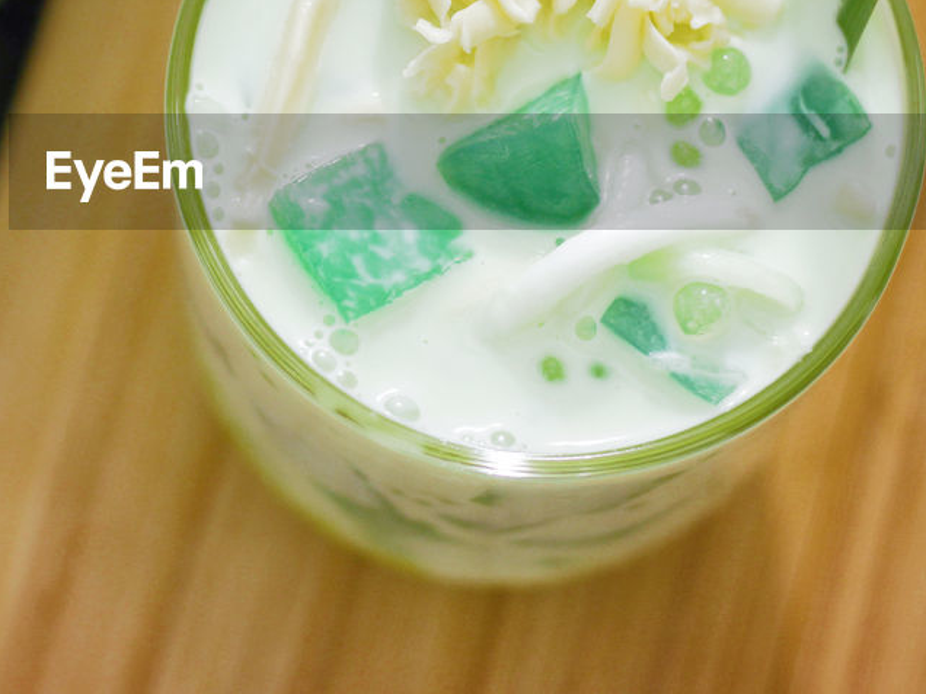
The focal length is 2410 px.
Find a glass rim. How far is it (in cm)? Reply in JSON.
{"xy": [535, 460], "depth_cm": 24.6}
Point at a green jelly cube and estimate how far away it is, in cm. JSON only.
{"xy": [366, 232], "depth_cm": 25.8}
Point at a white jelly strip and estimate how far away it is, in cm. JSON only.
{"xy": [603, 256], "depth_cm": 25.2}
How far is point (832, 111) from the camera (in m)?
0.26
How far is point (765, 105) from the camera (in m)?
0.26
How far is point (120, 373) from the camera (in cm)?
30.0
